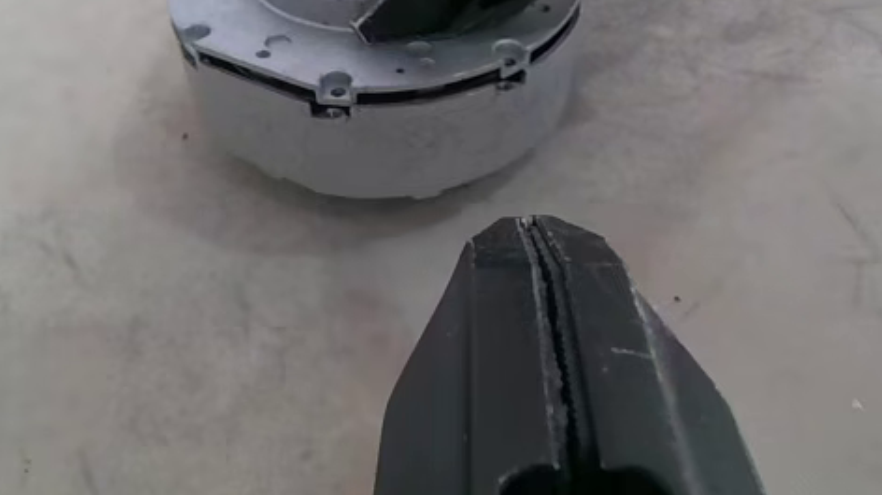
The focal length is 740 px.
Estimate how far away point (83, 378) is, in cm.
13.4
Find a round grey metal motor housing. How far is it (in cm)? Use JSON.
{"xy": [342, 116], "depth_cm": 13.8}
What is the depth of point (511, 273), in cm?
7.6
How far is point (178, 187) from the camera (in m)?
0.165
